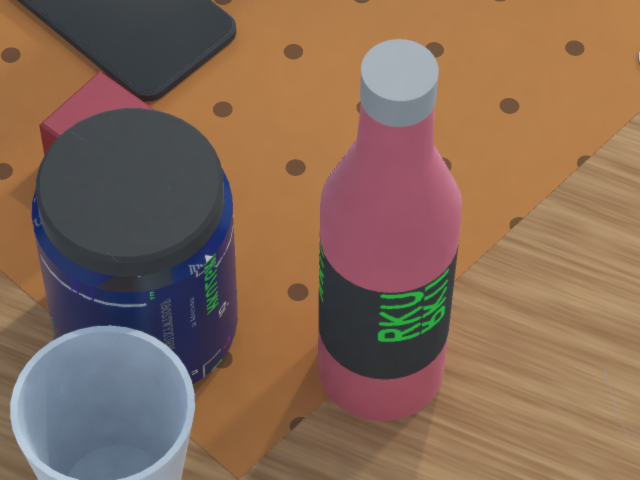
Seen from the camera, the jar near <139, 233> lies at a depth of 93.8 cm.
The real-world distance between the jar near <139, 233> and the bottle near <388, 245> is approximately 11.1 cm.
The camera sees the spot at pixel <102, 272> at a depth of 94.1 cm.
